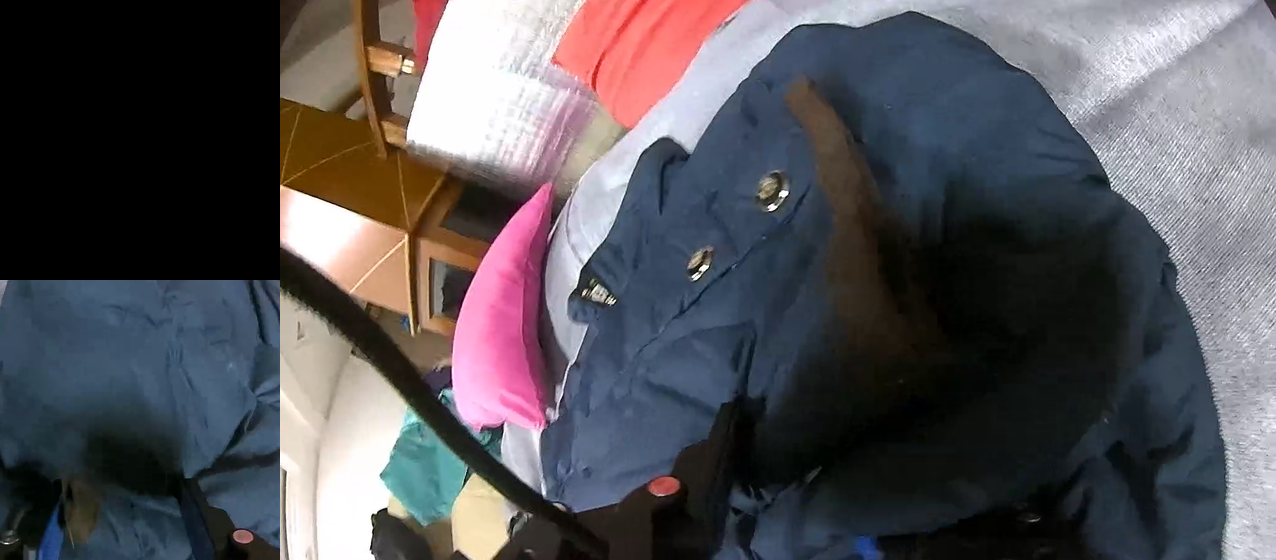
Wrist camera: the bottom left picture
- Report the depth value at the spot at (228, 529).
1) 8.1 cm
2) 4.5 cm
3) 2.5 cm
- 1) 8.1 cm
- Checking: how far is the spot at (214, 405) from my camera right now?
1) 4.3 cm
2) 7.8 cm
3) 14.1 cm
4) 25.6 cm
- 3) 14.1 cm
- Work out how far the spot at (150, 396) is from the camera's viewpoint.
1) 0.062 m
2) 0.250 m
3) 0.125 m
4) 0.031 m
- 3) 0.125 m
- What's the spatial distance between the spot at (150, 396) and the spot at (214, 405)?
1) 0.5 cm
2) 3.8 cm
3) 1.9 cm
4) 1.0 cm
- 2) 3.8 cm
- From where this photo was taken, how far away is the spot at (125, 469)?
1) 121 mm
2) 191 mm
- 1) 121 mm
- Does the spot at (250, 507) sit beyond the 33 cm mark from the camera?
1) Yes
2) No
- 2) No
